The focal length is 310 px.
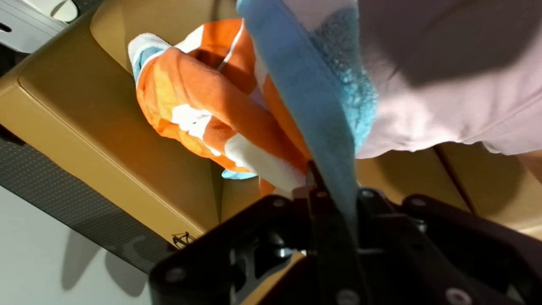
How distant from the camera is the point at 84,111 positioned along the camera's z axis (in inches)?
23.51

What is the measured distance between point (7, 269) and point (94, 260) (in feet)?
1.48

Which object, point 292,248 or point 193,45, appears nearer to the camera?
point 292,248

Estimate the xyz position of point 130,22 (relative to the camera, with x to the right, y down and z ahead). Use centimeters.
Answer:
(-31.2, -28.6, 68.2)

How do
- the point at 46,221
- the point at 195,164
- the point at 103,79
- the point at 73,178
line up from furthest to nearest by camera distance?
the point at 46,221 → the point at 73,178 → the point at 195,164 → the point at 103,79

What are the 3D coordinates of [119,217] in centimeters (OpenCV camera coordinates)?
(-86.9, 36.2, 175.9)

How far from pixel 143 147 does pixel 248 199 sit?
29.8cm

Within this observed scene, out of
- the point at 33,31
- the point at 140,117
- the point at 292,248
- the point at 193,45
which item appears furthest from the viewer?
the point at 33,31

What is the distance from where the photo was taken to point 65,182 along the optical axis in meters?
1.58

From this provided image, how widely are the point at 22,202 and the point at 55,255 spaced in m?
0.33

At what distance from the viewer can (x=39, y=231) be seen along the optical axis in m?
1.68

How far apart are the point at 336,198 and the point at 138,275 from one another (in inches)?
91.82

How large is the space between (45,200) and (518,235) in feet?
6.71

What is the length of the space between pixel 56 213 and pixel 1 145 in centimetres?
48.6

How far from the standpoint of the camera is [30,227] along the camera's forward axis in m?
1.65

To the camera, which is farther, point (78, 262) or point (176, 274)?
point (78, 262)

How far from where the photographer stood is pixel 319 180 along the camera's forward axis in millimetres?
141

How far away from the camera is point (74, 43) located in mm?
650

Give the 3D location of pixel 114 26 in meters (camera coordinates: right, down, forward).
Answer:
(-0.352, -0.282, 0.691)

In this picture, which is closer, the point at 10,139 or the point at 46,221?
the point at 10,139

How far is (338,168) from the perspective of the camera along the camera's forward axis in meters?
0.14

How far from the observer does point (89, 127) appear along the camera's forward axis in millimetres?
593

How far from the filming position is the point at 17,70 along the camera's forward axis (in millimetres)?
528
